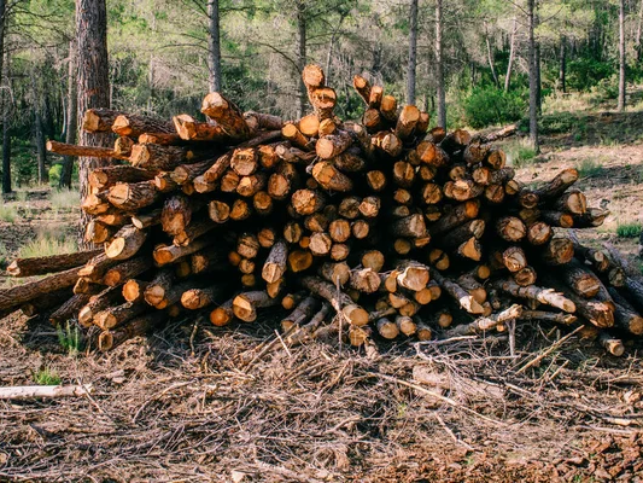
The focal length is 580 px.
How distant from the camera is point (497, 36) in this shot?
35.8 metres

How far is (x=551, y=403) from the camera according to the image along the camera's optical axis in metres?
3.94

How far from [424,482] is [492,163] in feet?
9.15

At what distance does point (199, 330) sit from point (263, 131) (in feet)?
6.47

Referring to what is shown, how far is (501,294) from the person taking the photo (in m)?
4.88

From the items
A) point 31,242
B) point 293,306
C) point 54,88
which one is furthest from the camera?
point 54,88

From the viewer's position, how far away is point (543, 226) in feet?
15.6

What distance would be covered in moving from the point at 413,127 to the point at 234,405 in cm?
272

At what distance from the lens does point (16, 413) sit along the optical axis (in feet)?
12.7

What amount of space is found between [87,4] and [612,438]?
22.6ft

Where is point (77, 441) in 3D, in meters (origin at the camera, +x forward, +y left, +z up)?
(3.54, 1.48, -1.21)

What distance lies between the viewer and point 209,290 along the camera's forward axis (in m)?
4.89

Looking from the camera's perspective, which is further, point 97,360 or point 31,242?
point 31,242

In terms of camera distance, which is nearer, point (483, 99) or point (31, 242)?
point (31, 242)

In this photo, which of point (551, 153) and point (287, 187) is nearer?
point (287, 187)

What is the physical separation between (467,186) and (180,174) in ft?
7.48

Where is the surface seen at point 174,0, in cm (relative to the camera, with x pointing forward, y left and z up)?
(1388, 351, 574)

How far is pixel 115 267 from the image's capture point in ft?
15.2

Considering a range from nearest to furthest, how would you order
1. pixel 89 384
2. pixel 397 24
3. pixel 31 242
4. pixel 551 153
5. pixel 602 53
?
pixel 89 384 < pixel 31 242 < pixel 551 153 < pixel 397 24 < pixel 602 53

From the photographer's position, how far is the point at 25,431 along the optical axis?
12.0 ft

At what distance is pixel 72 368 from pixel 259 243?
5.83 feet

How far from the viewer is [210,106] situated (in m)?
4.62

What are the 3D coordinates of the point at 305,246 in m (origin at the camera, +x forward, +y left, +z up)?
(4.85, 0.13, -0.05)
